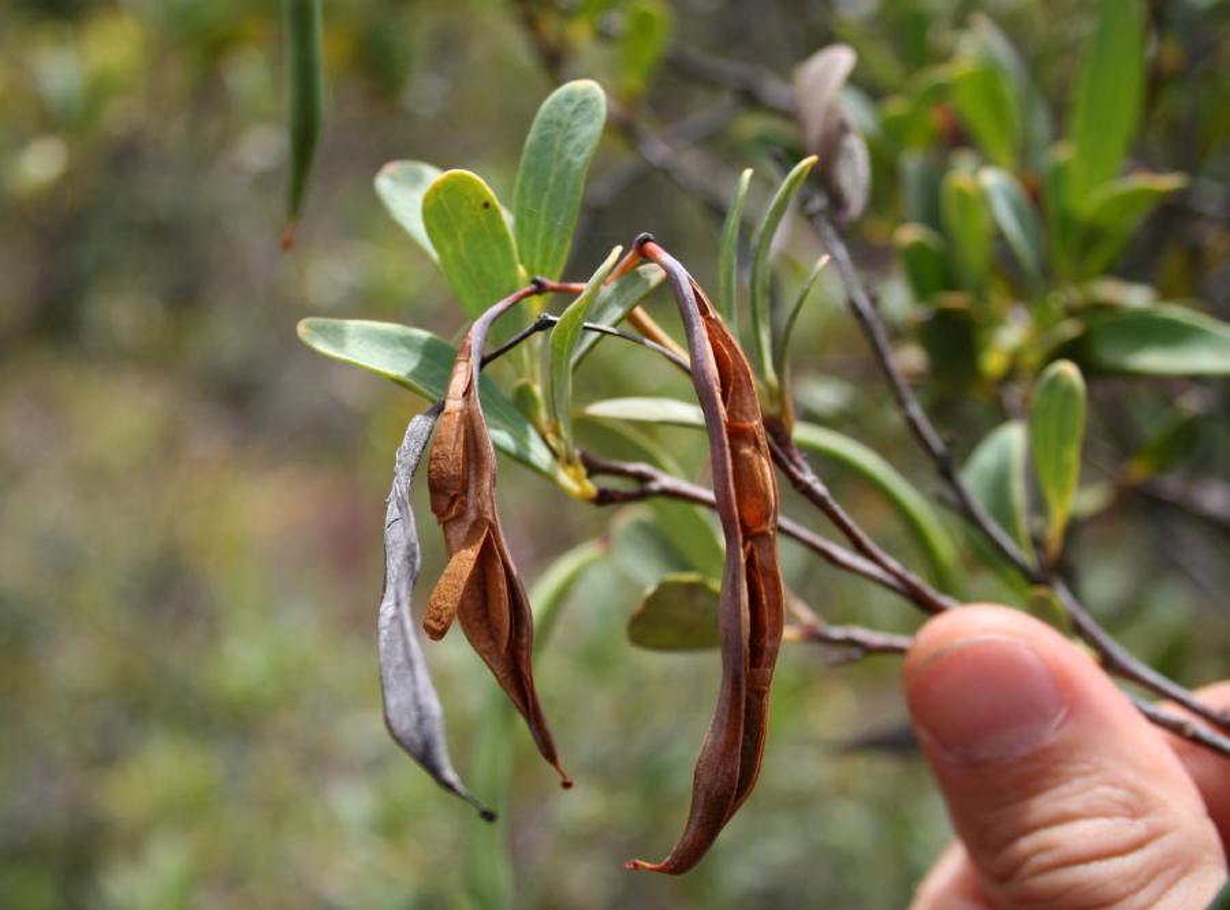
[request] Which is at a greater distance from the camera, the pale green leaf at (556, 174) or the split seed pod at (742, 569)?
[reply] The pale green leaf.
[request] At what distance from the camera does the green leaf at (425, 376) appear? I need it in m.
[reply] 0.192 m.
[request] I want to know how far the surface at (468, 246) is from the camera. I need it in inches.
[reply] 7.8 in.
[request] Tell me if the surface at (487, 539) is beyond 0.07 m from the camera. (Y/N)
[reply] Y.
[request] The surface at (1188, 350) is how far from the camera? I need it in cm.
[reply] 26.1 cm.
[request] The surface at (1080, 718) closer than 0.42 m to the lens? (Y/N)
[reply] Y.
